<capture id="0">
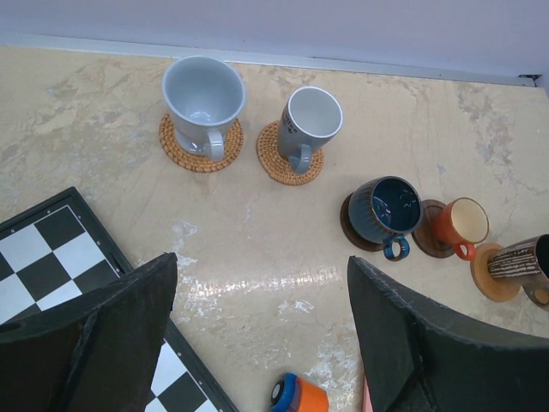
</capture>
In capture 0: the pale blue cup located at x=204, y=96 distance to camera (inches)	15.5
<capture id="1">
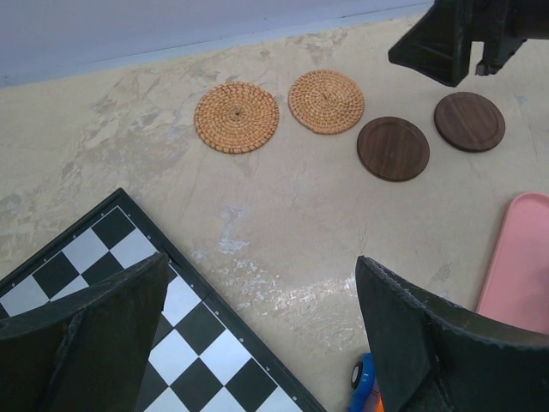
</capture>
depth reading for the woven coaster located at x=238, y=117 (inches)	16.7
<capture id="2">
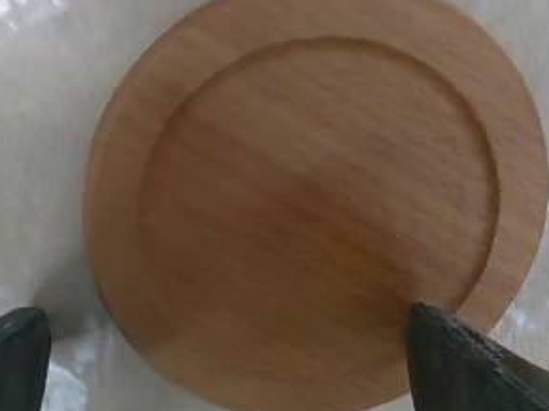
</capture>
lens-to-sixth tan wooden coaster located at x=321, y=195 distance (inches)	5.6
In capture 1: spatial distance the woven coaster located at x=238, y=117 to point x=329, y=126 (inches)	4.6
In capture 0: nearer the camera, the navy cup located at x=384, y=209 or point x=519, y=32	navy cup located at x=384, y=209
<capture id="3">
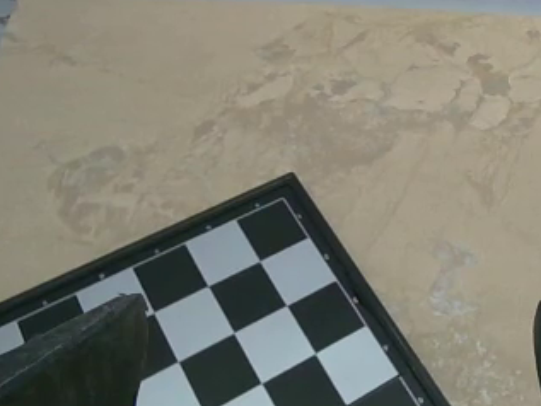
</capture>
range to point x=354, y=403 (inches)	14.9
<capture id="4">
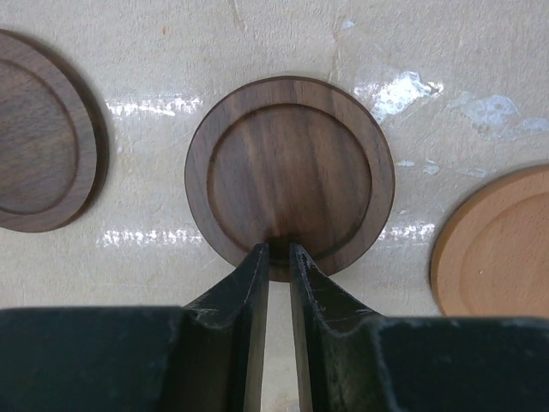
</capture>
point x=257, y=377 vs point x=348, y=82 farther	point x=348, y=82
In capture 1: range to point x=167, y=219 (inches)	15.0
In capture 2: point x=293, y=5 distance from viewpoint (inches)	5.2
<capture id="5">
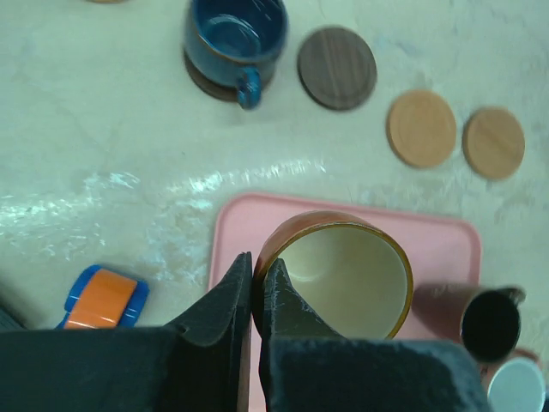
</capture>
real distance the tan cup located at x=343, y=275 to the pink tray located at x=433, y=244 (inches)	10.3
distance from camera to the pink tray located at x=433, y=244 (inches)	15.0
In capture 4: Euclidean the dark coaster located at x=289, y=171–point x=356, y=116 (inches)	1.4
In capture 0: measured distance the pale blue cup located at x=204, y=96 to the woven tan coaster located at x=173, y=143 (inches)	2.9
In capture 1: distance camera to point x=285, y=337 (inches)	13.4
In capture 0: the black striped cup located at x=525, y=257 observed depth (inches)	17.2
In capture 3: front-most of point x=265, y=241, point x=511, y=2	point x=265, y=241
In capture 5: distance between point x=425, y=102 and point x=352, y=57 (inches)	4.0
